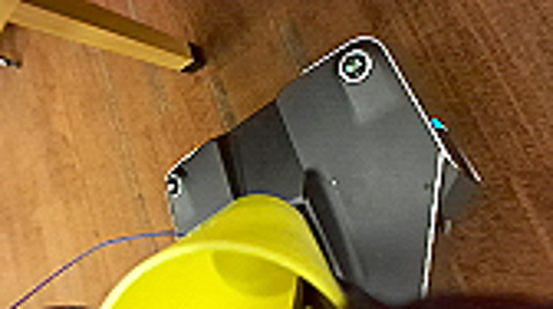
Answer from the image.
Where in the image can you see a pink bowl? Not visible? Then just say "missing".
missing
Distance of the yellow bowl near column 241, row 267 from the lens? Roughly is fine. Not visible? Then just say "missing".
16 cm, roughly.
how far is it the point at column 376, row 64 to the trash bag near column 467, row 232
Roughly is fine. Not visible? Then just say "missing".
missing
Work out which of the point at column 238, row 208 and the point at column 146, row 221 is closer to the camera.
The nearer one is the point at column 238, row 208.
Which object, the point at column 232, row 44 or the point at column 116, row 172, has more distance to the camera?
Looks like the point at column 116, row 172.
